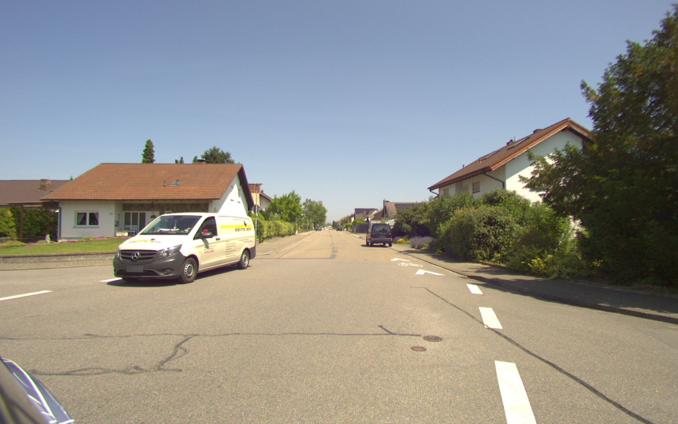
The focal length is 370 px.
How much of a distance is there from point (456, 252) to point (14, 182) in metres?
54.3

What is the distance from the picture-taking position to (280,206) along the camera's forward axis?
57.8 metres

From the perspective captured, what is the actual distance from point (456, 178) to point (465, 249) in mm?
14887

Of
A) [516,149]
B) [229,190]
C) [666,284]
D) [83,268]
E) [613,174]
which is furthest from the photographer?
[229,190]

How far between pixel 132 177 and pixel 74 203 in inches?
210

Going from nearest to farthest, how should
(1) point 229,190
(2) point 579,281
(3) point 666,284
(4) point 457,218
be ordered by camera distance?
(3) point 666,284, (2) point 579,281, (4) point 457,218, (1) point 229,190

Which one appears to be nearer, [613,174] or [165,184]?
[613,174]

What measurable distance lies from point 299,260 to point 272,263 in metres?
1.95

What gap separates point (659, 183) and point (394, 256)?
1225cm

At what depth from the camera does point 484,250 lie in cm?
1557

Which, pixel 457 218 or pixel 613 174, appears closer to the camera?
pixel 613 174

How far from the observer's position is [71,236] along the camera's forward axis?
98.6 feet

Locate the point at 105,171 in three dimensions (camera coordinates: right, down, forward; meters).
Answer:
(-22.93, -3.83, 35.28)

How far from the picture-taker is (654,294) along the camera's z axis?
7921 millimetres

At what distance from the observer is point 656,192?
8.75 m

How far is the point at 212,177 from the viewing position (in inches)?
1347

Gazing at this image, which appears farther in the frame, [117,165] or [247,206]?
[247,206]

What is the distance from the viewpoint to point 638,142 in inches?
371

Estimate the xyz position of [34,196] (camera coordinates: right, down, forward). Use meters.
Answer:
(-34.84, -1.73, 40.98)

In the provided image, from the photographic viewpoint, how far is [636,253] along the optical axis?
9.09m

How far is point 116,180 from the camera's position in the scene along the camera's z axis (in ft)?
109

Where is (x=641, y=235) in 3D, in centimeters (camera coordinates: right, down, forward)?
(785, 60, 981)

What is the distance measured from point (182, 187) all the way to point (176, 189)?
60 cm
